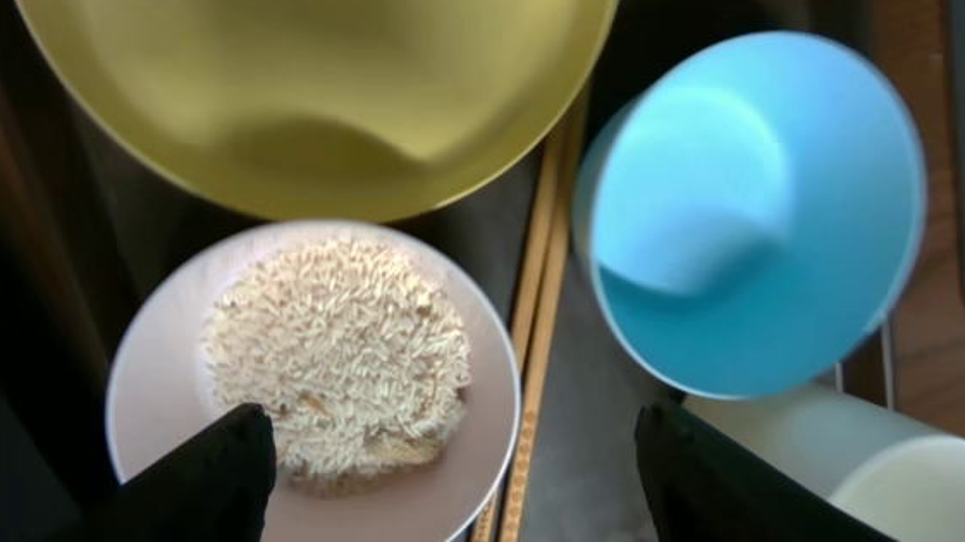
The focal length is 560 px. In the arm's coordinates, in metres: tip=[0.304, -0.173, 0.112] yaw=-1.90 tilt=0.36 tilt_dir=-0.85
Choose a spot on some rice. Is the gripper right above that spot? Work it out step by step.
Rice: at (334, 338)
Where the gripper would land: (394, 288)
Gap right in the image ~ -0.020 m
Gap up in the image ~ -0.018 m
Image right, in the arm's axes = (cos(yaw), sin(yaw)) = (cos(-1.90), sin(-1.90)) = (-0.323, -0.946)
Image up, in the arm's axes = (-sin(yaw), cos(yaw)) = (0.946, -0.323)
Move = gap right * image right + gap up * image up = -0.020 * (-0.323, -0.946) + (-0.018) * (0.946, -0.323) = (-0.011, 0.025) m
New position = tip + move = (0.304, -0.173) + (-0.011, 0.025) = (0.293, -0.148) m
Distance to move = sqrt((-0.011)**2 + 0.025**2) = 0.027 m
Lined up (within 0.02 m)? 0.027 >= 0.02, so no
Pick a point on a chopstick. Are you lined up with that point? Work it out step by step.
Chopstick: at (540, 224)
Where the gripper would land: (394, 288)
Gap right in the image ~ 0.056 m
Gap up in the image ~ 0.020 m
Image right, in the arm's axes = (cos(yaw), sin(yaw)) = (cos(-1.90), sin(-1.90)) = (-0.323, -0.946)
Image up, in the arm's axes = (-sin(yaw), cos(yaw)) = (0.946, -0.323)
Move = gap right * image right + gap up * image up = 0.056 * (-0.323, -0.946) + 0.020 * (0.946, -0.323) = (0.001, -0.059) m
New position = tip + move = (0.304, -0.173) + (0.001, -0.059) = (0.305, -0.232) m
Distance to move = sqrt(0.001**2 + (-0.059)**2) = 0.059 m
Lined up (within 0.02 m)? 0.059 >= 0.02, so no
